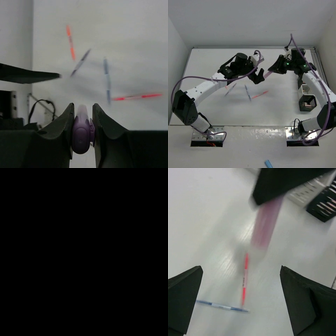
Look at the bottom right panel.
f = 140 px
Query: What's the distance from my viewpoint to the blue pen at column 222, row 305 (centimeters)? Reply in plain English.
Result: From where the picture was taken, the blue pen at column 222, row 305 is about 34.2 cm away.
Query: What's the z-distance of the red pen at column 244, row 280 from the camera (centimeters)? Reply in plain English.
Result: Relative to the camera, the red pen at column 244, row 280 sits at a depth of 36.5 cm.
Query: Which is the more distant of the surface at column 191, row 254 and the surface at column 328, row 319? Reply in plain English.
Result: Ranking the surface at column 191, row 254 and the surface at column 328, row 319 by depth, the farther comes out as the surface at column 191, row 254.
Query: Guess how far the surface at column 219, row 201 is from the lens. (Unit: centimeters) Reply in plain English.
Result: The picture puts the surface at column 219, row 201 at a depth of 40.0 cm.
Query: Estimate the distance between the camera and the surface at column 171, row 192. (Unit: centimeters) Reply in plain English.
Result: The estimated depth of the surface at column 171, row 192 from the camera is 38.0 cm.
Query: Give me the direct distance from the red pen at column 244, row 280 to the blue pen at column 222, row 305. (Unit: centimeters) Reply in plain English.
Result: The Euclidean distance from the red pen at column 244, row 280 to the blue pen at column 222, row 305 measures 8.6 cm.
